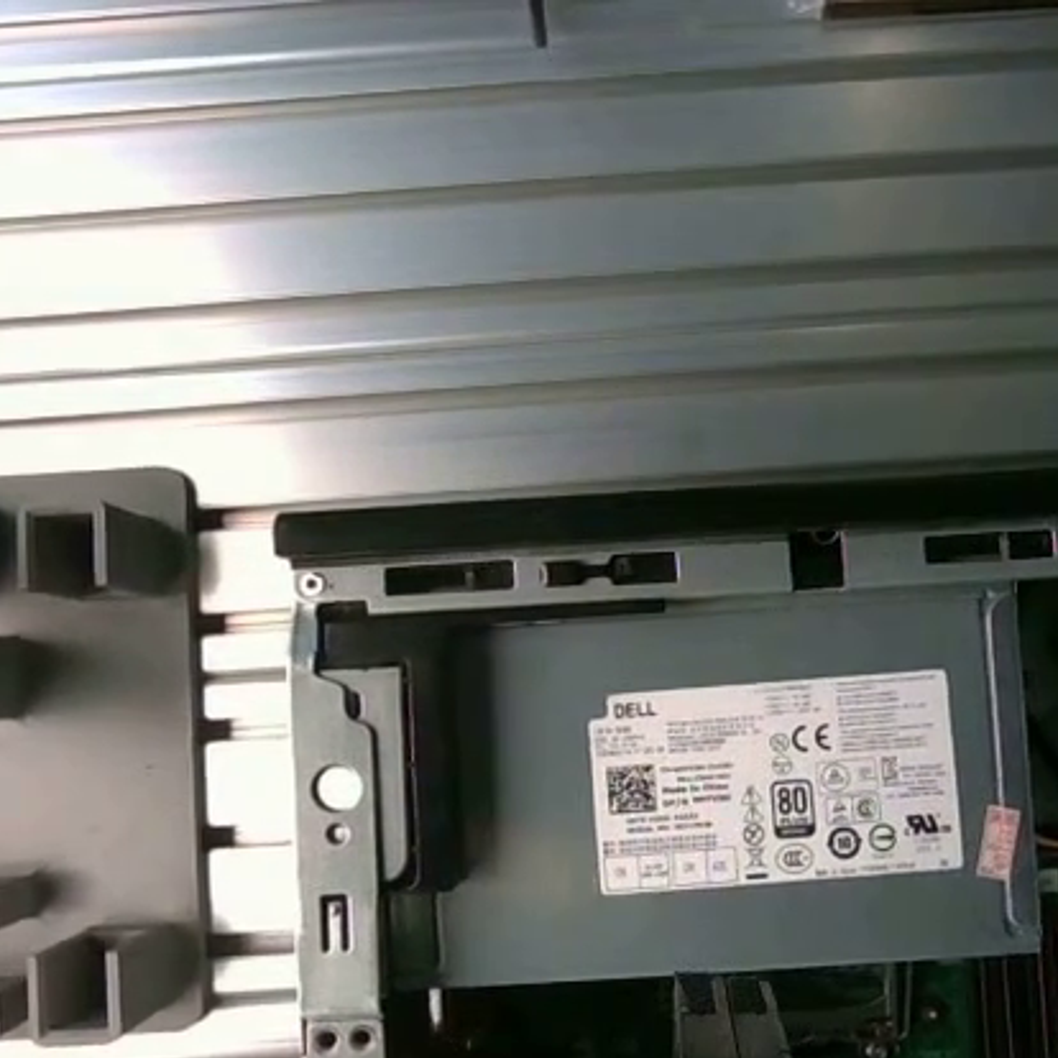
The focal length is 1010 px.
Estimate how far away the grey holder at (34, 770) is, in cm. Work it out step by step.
Physical span ≈ 20.3 cm
Edges: (2, 476), (15, 1036)
Apparent span = √((15 - 2)² + (1036 - 476)²) = 560 px
Depth = focal length · physical span / apparent span = 1010 · 20.3 / 560 = 36.6 cm
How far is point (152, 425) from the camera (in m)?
0.383
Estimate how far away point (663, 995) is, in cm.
34.8
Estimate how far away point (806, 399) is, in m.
0.379
